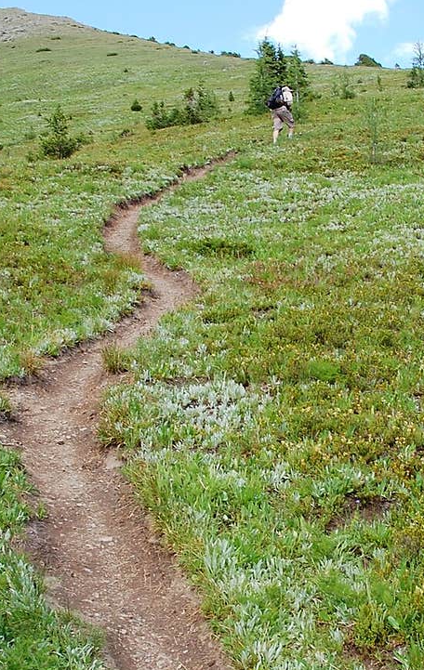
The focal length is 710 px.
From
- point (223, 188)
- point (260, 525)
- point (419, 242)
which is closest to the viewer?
point (260, 525)

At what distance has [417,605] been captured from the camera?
5.88 metres

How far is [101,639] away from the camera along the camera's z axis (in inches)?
242

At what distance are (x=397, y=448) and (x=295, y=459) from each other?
4.38 feet

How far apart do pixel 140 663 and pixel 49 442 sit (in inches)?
190

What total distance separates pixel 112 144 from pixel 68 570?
135ft

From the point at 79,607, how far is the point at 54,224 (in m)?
18.8

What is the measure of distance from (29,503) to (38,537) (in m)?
0.77

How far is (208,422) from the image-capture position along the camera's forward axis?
33.3 ft

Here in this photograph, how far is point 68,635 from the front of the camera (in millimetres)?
6009

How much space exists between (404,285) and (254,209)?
465 inches

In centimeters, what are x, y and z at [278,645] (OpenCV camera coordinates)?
(56, 264, 570)

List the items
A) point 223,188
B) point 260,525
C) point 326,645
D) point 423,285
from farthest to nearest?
point 223,188 → point 423,285 → point 260,525 → point 326,645

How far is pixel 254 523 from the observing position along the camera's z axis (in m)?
7.46

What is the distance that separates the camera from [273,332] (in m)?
13.5

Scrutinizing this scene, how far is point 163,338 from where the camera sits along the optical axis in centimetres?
1371

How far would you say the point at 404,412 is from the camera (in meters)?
9.67

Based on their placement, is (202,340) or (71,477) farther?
(202,340)

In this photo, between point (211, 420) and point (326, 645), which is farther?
point (211, 420)

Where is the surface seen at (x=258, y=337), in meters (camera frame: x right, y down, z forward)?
(0.89, 0.08, 13.25)

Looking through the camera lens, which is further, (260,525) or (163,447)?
(163,447)

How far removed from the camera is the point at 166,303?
17.2 metres

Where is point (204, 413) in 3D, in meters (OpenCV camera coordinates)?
(-0.11, 1.18, 10.41)
